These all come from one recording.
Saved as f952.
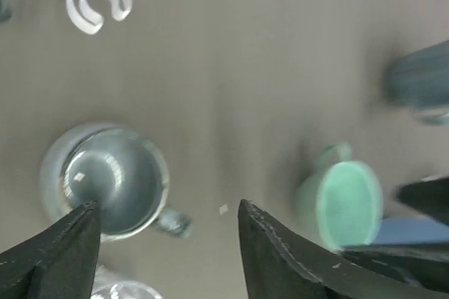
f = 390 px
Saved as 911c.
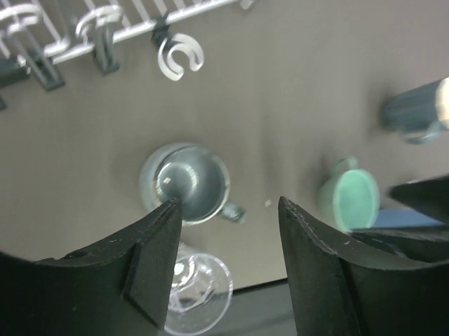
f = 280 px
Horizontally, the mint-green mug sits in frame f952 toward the right.
